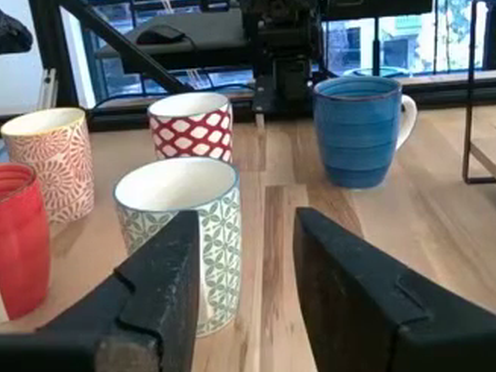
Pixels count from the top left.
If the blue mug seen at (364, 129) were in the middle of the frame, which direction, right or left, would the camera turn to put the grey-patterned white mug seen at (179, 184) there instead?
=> left
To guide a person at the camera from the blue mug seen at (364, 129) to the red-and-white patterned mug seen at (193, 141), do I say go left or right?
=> left
